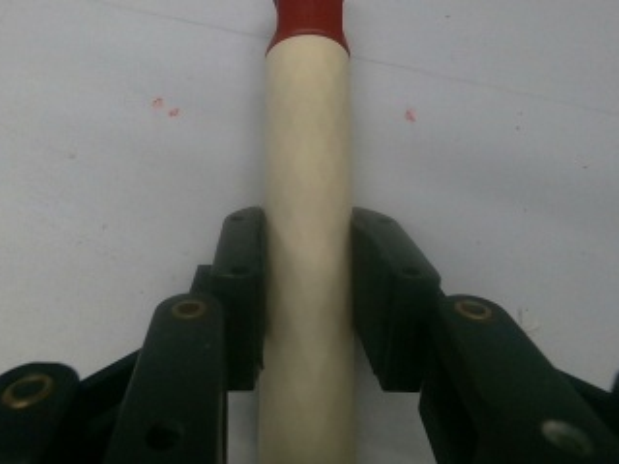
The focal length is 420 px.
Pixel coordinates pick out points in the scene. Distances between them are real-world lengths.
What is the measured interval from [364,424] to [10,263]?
4.03 inches

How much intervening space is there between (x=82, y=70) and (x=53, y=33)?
1.8 cm

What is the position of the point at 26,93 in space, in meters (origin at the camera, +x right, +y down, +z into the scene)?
(-0.087, -0.043, 0.122)

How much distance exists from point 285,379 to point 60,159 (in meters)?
0.091

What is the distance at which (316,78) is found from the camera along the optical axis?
98 millimetres

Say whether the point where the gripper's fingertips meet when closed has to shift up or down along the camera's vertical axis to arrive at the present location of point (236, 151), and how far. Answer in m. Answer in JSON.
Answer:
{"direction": "up", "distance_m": 0.030}

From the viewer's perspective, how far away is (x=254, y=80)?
13.1 cm

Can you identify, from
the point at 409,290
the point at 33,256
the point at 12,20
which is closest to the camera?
the point at 409,290

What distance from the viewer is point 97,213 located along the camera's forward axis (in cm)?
11.3

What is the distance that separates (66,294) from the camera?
106 mm

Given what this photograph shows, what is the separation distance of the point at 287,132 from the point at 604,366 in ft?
0.331

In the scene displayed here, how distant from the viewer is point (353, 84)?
133 mm

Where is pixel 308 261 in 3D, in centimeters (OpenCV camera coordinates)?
(0.0, 0.6, 8.7)

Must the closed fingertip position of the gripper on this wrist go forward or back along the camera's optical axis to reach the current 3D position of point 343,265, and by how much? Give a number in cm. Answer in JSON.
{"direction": "back", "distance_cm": 2.3}

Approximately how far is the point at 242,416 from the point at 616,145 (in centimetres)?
13.4

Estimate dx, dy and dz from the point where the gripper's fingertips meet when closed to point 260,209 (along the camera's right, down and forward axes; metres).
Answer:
(-0.010, -0.012, -0.016)

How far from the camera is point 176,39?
0.435 feet

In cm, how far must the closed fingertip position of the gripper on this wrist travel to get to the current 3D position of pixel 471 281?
4.6

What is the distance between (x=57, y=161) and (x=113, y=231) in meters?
0.028

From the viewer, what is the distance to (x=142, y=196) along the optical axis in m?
0.116

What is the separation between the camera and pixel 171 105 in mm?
125

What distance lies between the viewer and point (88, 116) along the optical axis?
121 mm

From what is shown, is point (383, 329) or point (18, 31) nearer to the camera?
point (383, 329)

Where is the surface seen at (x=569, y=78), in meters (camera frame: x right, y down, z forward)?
(0.083, -0.049, 0.141)

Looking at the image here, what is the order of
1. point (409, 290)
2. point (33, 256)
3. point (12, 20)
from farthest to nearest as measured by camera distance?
1. point (12, 20)
2. point (33, 256)
3. point (409, 290)
